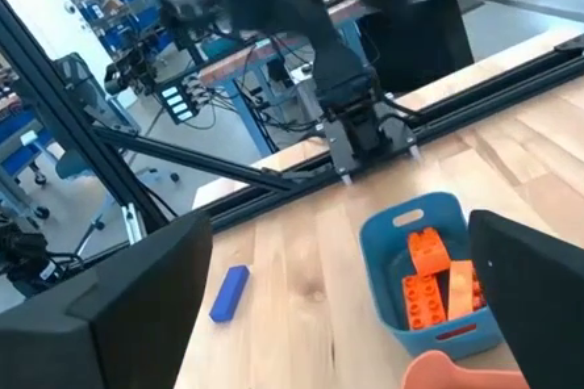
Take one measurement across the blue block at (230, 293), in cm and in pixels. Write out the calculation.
Real size ≈ 7.5 cm
Endpoints: (218, 322), (242, 265)
Size in the image = √((242 − 218)² + (322 − 265)²) = 62 px
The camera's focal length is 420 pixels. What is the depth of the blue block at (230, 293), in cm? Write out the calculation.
Distance from the camera = focal length × real size / size in the image = 420 × 7.5 / 62 = 50.8 cm
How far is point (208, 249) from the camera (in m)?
0.10
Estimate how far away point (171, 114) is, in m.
1.93
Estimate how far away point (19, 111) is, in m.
3.49
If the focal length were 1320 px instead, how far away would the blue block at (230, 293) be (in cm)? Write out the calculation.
Distance from the camera = focal length × real size / size in the image = 1320 × 7.5 / 62 = 159.7 cm
